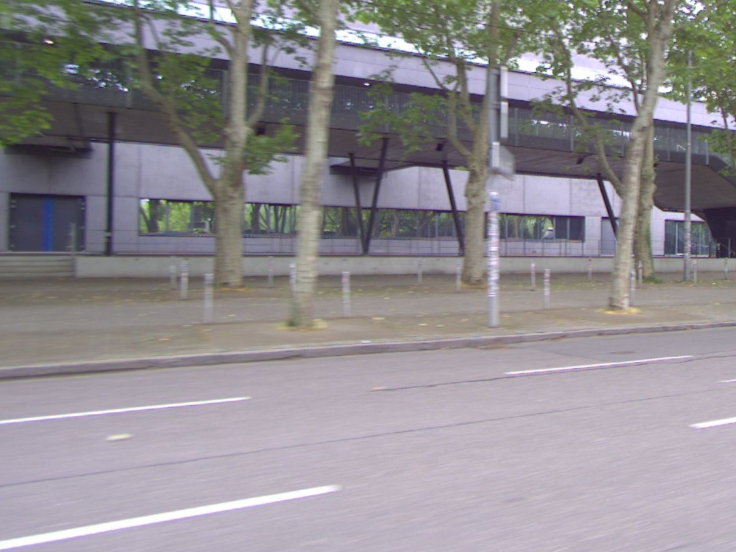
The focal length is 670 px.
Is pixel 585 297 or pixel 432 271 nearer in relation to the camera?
pixel 585 297

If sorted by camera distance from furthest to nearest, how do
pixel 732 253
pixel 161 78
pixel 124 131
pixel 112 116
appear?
1. pixel 732 253
2. pixel 124 131
3. pixel 112 116
4. pixel 161 78

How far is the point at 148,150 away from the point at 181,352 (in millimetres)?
27676

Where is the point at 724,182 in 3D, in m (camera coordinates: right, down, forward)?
(19.44, -4.87, 33.93)

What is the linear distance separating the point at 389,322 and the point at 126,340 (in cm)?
421

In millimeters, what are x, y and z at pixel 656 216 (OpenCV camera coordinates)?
(21310, -4202, 46868)

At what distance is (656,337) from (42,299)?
41.6 ft

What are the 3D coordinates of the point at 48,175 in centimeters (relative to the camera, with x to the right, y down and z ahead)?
(-1463, -456, 3400)

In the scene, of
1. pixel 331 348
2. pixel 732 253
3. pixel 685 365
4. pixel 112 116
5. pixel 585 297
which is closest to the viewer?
pixel 685 365

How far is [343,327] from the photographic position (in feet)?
38.2

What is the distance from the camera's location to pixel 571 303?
49.5 ft

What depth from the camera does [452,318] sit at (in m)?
13.0

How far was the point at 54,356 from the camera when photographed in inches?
368

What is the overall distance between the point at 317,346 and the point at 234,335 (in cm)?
130

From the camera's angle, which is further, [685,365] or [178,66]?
[178,66]

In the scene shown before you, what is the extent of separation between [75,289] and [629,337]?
1324 centimetres

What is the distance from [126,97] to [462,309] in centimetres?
1479

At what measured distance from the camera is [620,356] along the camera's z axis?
8.67 meters

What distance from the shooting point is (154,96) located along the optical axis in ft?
63.3

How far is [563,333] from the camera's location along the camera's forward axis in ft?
37.7

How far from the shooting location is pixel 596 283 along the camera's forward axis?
20.9 m

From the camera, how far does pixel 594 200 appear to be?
4472 cm

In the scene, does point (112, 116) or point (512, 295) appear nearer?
point (512, 295)
